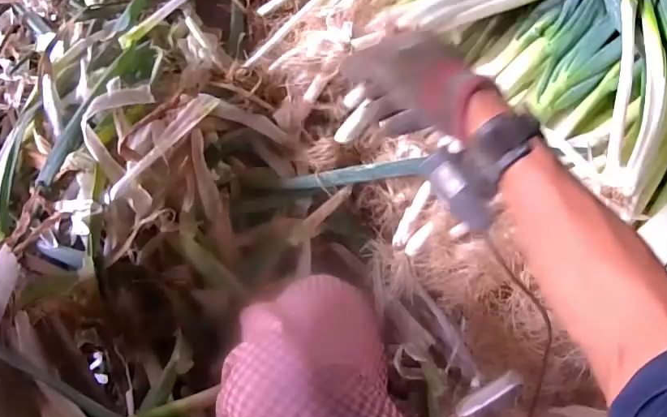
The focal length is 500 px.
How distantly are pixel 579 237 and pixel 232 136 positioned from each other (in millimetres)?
639

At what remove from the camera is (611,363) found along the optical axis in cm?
25.7

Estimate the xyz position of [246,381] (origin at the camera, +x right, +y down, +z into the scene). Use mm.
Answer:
(-66, 125, 348)

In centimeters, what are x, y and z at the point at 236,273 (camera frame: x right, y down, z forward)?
(-15.0, 9.7, 75.1)

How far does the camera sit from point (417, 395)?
775mm

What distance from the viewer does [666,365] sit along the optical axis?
0.22 meters

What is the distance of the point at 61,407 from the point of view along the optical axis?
45.8 centimetres

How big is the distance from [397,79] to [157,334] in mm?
514

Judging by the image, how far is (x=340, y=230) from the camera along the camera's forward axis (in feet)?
2.68

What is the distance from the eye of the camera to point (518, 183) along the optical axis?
0.33 m

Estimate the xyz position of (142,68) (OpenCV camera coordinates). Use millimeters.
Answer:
(-332, -246, 792)

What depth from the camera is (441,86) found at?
357 millimetres

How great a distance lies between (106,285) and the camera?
0.65 meters

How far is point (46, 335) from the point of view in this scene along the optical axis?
1.621 feet
